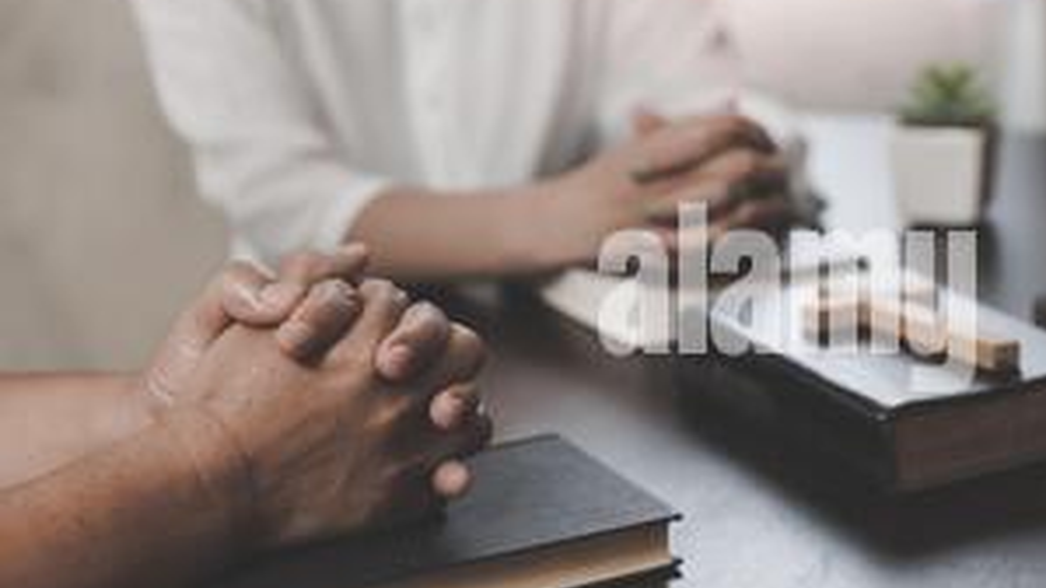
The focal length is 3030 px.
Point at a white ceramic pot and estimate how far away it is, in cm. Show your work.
Position in the image: (942, 176)
Edges: (897, 127), (981, 222)
Apparent span = sqrt((981 - 897)^2 + (222 - 127)^2) = 127 px
Actual span: about 7.9 cm
Distance = focal length * actual span / apparent span = 3030 * 7.9 / 127 = 188.5 cm
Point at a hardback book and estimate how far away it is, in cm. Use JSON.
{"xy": [442, 561], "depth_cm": 120.8}
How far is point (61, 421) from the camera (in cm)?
133.0
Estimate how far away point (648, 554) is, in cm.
125.7
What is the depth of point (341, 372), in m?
1.252
